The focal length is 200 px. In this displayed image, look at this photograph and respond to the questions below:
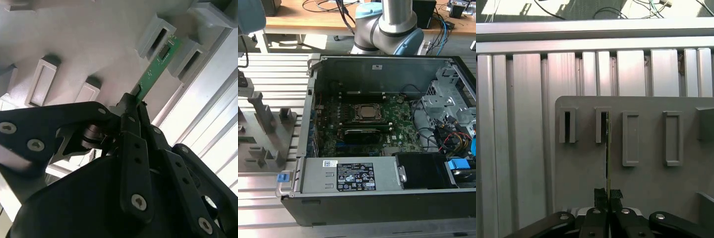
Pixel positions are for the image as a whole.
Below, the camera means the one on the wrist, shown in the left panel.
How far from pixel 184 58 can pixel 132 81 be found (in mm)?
57

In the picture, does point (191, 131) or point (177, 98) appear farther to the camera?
point (191, 131)

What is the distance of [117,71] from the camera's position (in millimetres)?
202

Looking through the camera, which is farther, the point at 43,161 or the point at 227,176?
the point at 227,176

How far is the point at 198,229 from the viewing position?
6.4 cm

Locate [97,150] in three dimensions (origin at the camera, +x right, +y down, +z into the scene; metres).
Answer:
(-0.013, 0.019, 0.119)

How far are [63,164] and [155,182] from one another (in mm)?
218

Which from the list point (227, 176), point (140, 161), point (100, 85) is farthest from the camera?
point (227, 176)

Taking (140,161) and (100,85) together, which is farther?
(100,85)

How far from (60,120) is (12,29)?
0.144 meters

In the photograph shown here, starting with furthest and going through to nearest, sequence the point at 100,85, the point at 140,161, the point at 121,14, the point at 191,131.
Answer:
the point at 191,131 → the point at 100,85 → the point at 121,14 → the point at 140,161

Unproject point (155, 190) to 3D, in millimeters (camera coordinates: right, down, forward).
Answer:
(15, 30, 84)

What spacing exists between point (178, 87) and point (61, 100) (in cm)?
12.8

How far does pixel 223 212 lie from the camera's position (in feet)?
0.303

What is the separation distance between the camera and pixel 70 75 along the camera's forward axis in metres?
0.205

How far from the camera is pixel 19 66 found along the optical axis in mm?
201

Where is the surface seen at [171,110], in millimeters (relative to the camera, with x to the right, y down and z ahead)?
(62, -10, 232)

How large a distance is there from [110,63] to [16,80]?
0.103m

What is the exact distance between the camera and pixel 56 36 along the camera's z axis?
185 mm

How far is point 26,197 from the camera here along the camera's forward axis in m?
0.066

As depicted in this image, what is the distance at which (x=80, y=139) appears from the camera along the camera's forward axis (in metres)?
0.110

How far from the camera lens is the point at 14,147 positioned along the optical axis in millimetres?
69

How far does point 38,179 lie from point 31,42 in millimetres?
160
